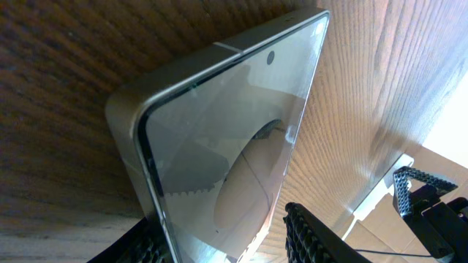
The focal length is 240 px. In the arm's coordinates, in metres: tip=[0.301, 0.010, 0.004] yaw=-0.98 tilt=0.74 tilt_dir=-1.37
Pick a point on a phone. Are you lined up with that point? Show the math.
Phone: at (203, 117)
Spot straight below the gripper: (205, 184)
Offset right in the picture ≈ -0.005 m
Offset up in the picture ≈ 0.049 m
Picture right, in the arm's axes = (cos(yaw), sin(yaw)) = (cos(-0.98), sin(-0.98)) = (0.557, -0.830)
Picture up, in the arm's axes = (-sin(yaw), cos(yaw)) = (0.830, 0.557)
Move = offset right · picture right + offset up · picture up = -0.005 · (0.557, -0.830) + 0.049 · (0.830, 0.557) = (0.038, 0.031) m
Target = tip + move = (0.301, 0.010) + (0.038, 0.031) = (0.339, 0.041) m
Length of the move = √(0.038² + 0.031²) = 0.049 m
Lined up (within 0.02 m)? 0.049 ≥ 0.02, so no
